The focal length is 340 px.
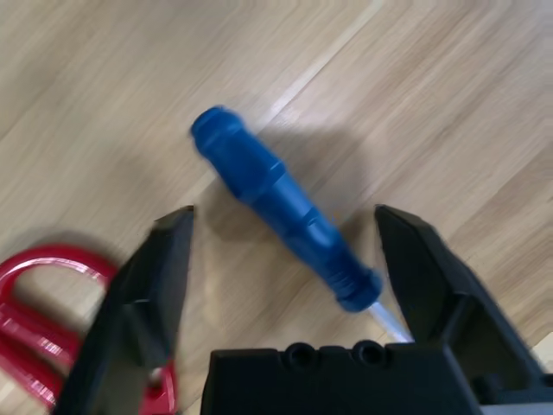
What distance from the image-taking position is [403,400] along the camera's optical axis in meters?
0.055

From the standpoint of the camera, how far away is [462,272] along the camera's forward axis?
8.6 cm

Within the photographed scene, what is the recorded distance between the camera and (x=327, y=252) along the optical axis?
117mm

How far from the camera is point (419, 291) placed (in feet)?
0.321

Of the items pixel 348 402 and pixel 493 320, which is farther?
pixel 493 320

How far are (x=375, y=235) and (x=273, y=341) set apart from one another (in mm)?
59

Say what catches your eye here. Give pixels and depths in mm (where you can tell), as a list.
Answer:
- red-handled scissors (40, 294)
- slim blue-handled screwdriver (282, 207): 113 mm

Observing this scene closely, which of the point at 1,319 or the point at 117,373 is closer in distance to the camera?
the point at 117,373

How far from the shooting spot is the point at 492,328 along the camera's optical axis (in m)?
0.075

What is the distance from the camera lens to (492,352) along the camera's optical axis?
75 millimetres

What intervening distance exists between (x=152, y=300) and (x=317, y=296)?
72 mm

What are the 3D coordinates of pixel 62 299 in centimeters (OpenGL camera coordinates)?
(-9.0, -3.8, -14.2)

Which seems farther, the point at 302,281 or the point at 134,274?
the point at 302,281

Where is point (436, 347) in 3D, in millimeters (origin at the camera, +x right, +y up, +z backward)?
(30, -26, -64)

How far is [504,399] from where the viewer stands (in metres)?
0.062

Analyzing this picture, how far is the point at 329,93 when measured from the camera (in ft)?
0.404

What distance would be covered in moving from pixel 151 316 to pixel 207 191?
0.060 m

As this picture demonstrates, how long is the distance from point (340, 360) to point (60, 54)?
0.471 feet
